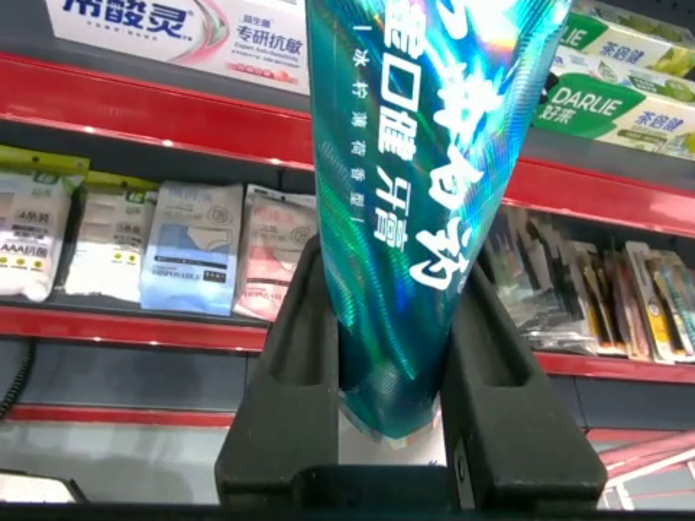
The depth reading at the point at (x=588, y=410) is 49 inches.
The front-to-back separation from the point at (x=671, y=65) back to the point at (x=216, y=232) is 9 inches.
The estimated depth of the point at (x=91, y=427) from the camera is 37 inches.
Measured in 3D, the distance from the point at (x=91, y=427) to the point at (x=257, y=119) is 36 inches.
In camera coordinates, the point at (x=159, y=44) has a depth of 12 inches.
